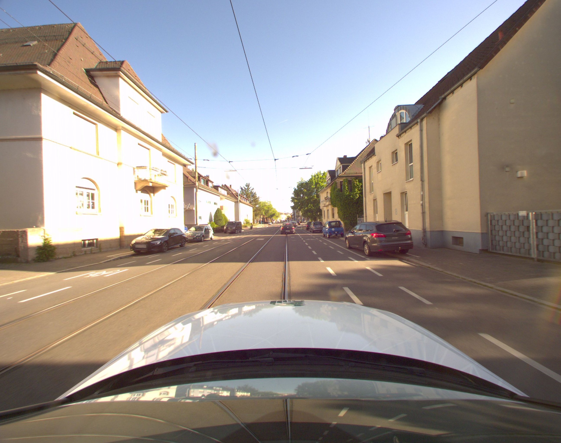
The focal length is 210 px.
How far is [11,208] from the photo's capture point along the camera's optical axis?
32.6 feet

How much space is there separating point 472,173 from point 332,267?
711cm

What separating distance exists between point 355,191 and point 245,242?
15.8 meters

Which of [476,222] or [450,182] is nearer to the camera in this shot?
[476,222]

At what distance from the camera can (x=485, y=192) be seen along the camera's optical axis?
8220 millimetres

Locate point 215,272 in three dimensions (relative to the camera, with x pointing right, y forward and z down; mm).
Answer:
(-2135, 6526, 1599)

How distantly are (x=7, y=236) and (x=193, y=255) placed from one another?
8.65 m

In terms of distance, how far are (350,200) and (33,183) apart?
2557 centimetres

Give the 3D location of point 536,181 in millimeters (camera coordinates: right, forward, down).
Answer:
(9809, 8176, -1490)

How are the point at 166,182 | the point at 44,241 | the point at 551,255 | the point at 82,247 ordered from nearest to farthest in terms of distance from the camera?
1. the point at 551,255
2. the point at 44,241
3. the point at 82,247
4. the point at 166,182

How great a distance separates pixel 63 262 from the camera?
9721 mm

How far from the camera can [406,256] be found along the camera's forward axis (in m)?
8.43

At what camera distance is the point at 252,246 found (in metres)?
13.2

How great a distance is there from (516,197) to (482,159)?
200 cm

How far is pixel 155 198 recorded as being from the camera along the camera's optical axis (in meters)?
17.8

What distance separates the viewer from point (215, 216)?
36087 mm

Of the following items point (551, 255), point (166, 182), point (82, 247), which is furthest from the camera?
point (166, 182)

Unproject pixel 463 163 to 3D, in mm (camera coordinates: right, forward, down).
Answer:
(7601, 8900, -2363)

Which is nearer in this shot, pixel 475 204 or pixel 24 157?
pixel 475 204

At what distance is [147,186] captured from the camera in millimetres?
16723

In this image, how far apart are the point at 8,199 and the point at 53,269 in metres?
4.88

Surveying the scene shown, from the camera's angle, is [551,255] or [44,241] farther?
[44,241]

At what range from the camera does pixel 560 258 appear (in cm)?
571
